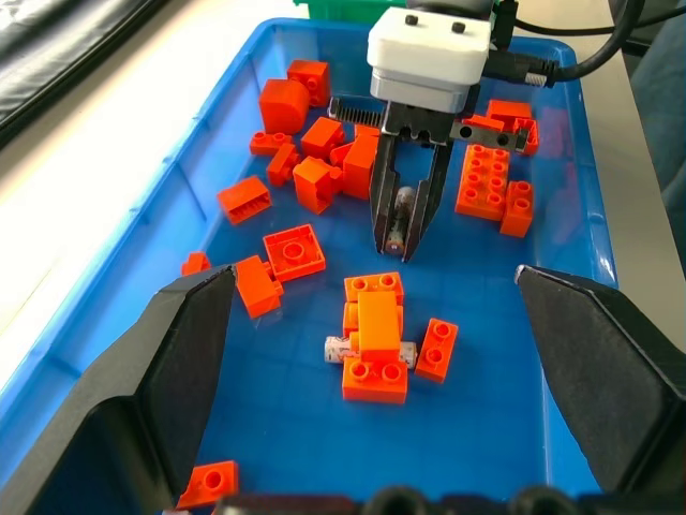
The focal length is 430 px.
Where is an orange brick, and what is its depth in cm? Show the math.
Position in the image: (442, 333)
Endpoints: (428, 378), (445, 322)
Size in pixels = sqrt((445 - 428)^2 + (378 - 322)^2) = 59 px
Real size ≈ 2.9 cm
Distance from the camera = focal length * real size / size in pixels = 430 * 2.9 / 59 = 21.1 cm
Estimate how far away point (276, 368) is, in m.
0.218
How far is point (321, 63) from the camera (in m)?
0.332
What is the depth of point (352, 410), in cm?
20.5
